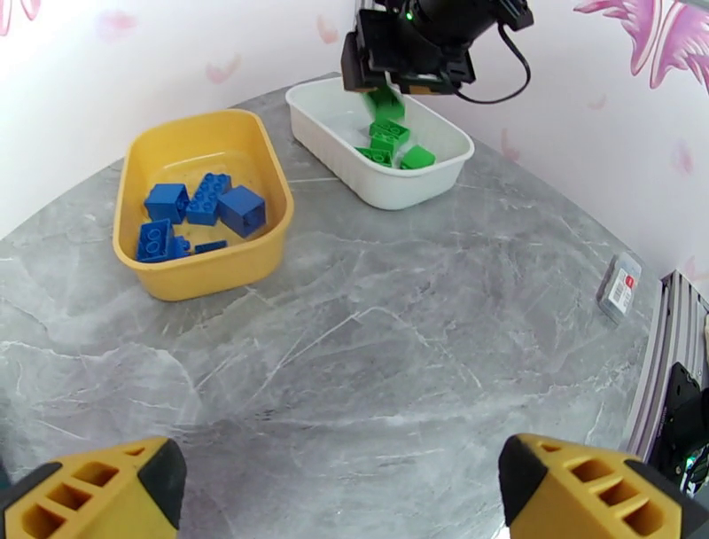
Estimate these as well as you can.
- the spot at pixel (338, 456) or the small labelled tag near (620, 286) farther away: The small labelled tag near (620, 286).
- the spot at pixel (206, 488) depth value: 22.2cm.
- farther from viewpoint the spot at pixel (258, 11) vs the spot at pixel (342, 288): The spot at pixel (258, 11).
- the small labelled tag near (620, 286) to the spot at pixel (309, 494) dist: 40.7cm.
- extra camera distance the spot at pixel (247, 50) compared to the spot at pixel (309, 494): 26.8cm.
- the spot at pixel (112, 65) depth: 34.9cm.
